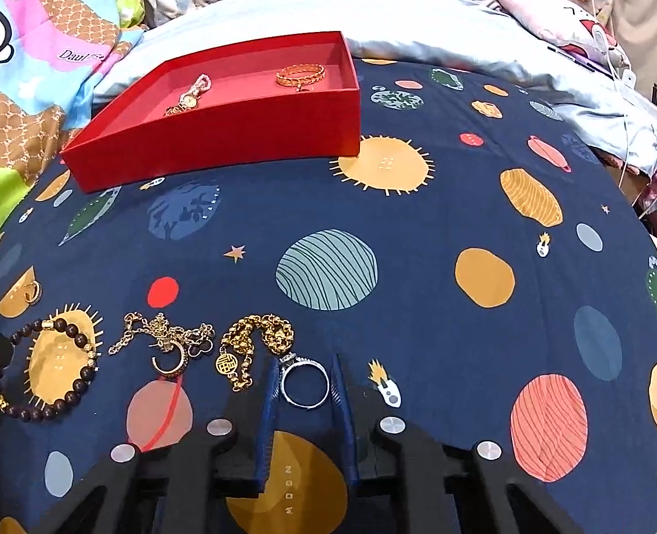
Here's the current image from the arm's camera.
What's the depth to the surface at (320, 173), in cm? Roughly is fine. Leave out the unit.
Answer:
20
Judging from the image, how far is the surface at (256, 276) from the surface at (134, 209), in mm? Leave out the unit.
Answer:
120
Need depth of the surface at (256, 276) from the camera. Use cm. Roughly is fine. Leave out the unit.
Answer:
16
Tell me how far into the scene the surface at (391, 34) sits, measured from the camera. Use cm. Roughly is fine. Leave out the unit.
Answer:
36
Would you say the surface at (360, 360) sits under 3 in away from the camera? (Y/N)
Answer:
N
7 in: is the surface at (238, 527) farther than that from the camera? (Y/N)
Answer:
N
